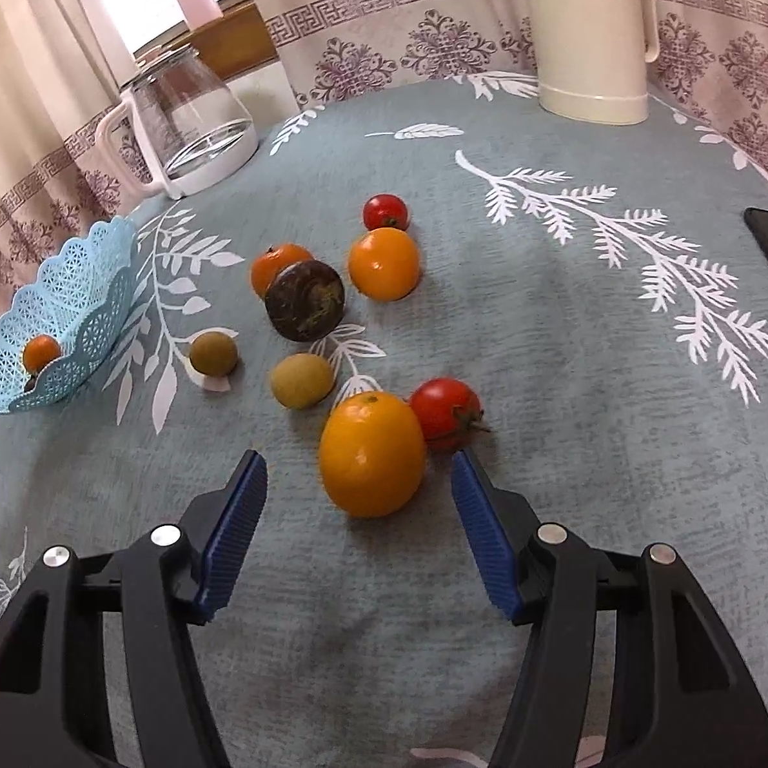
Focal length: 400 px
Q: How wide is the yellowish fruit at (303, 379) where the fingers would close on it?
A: 0.029 m.
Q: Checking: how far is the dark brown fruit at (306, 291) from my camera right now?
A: 0.191 m.
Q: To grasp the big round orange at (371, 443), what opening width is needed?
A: 0.035 m.
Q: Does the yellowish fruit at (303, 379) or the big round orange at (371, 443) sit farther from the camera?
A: The yellowish fruit.
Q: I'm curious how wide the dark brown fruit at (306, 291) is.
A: 0.041 m.
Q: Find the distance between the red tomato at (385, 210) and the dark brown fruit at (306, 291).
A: 0.084 m.
